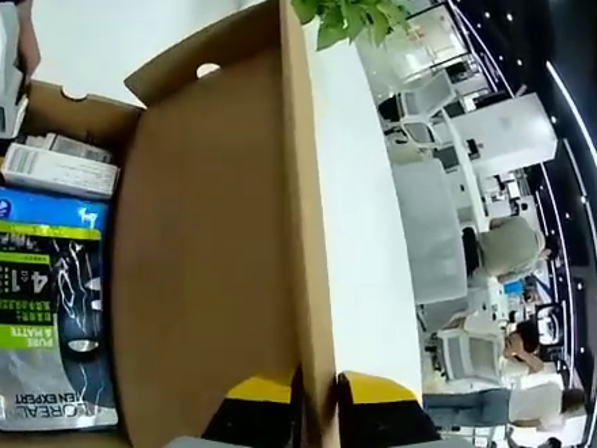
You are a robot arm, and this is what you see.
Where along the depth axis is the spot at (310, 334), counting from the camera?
9.4 centimetres
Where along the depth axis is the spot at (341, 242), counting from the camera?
54.8 centimetres
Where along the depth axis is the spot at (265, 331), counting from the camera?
12.6 centimetres
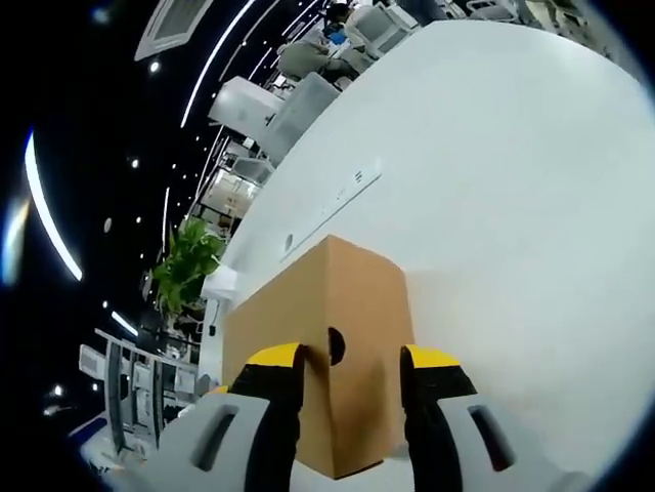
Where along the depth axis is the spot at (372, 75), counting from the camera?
44.0 centimetres
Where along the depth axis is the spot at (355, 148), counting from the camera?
37.1 centimetres
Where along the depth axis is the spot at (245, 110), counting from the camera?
394.5 centimetres
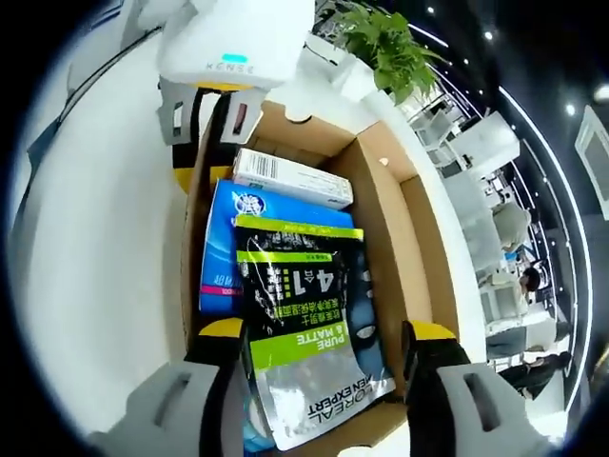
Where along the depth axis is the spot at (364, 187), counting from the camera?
19.6 centimetres
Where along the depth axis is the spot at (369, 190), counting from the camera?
19.1 centimetres
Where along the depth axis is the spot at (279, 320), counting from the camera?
11.7 centimetres
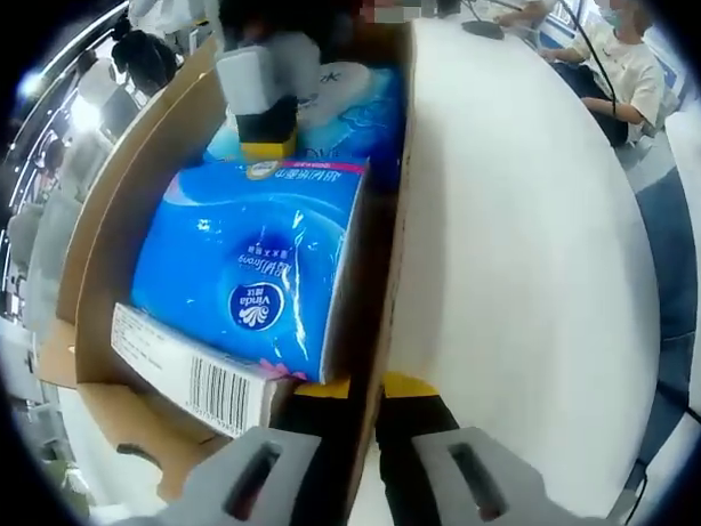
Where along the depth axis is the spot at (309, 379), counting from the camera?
7.7 centimetres
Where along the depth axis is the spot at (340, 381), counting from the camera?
8.3 centimetres
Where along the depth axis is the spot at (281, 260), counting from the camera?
8.5 centimetres
